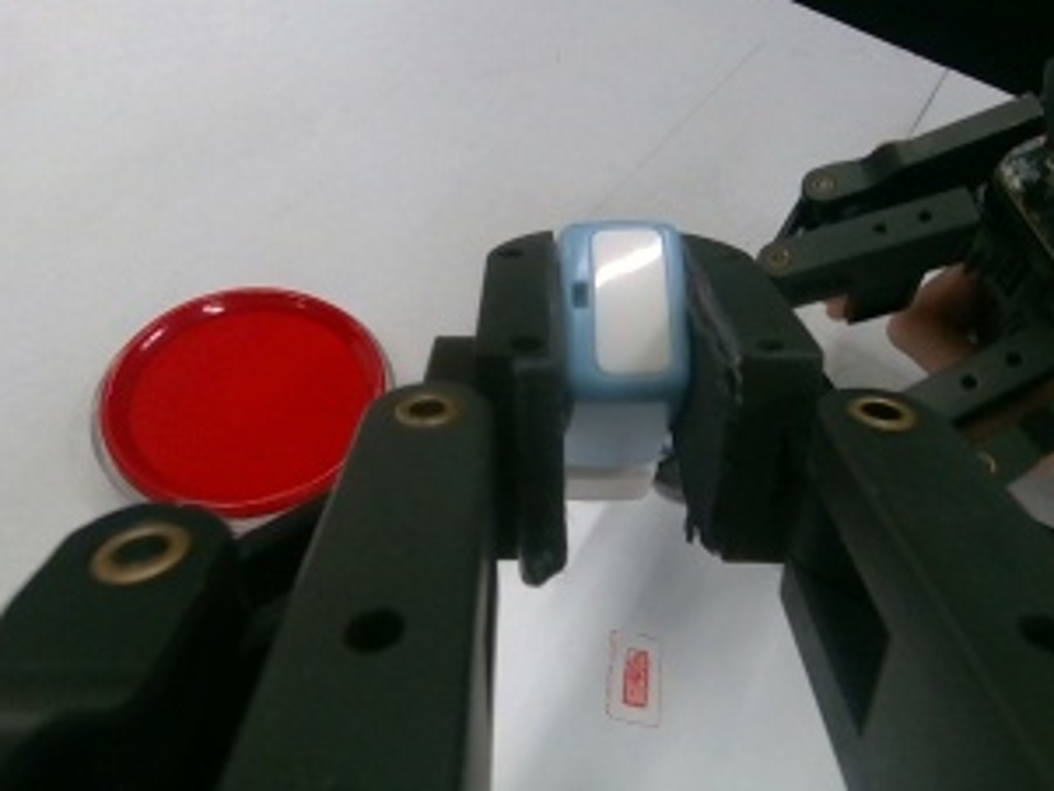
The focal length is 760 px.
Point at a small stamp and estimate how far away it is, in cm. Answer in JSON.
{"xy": [635, 677], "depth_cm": 19.2}
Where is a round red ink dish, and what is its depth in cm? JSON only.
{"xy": [243, 383], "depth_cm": 21.4}
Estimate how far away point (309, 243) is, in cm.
26.7
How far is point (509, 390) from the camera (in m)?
0.09
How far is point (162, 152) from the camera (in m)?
0.28
